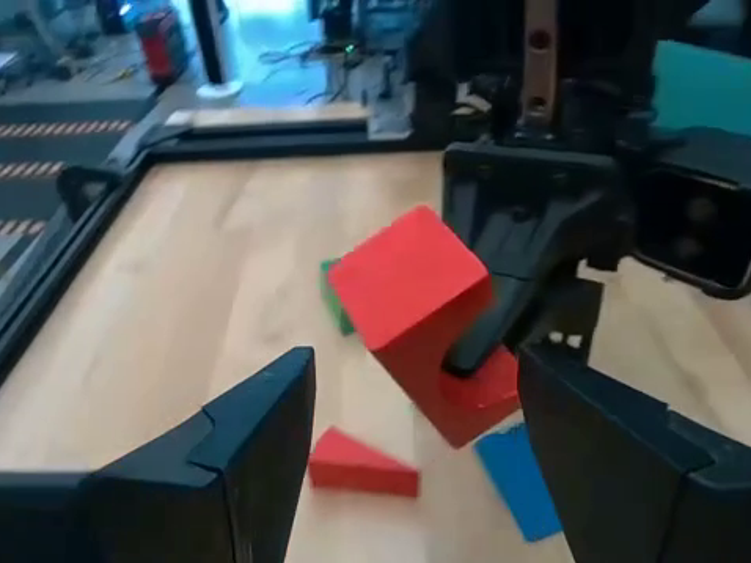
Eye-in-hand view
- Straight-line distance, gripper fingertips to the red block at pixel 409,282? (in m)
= 0.02
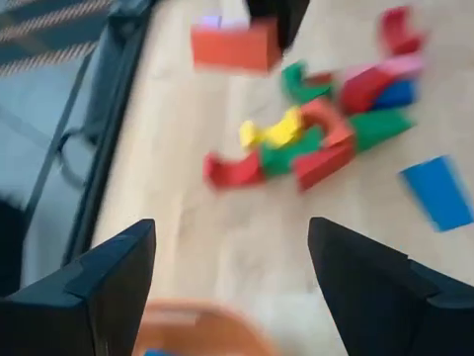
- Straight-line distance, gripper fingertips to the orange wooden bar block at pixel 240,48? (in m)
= 0.15
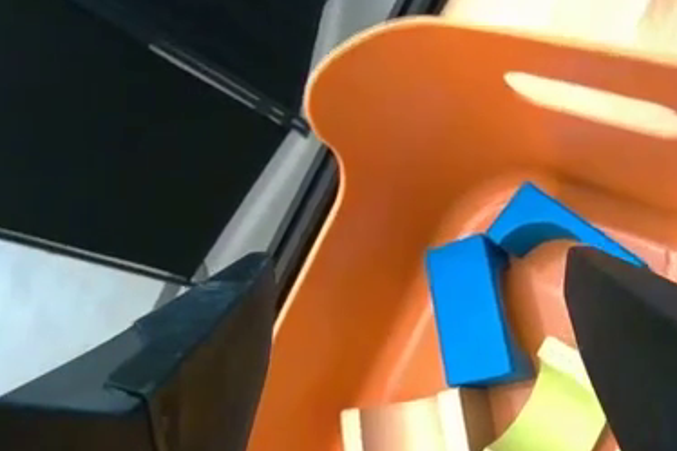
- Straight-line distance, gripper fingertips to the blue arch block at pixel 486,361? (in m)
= 0.14
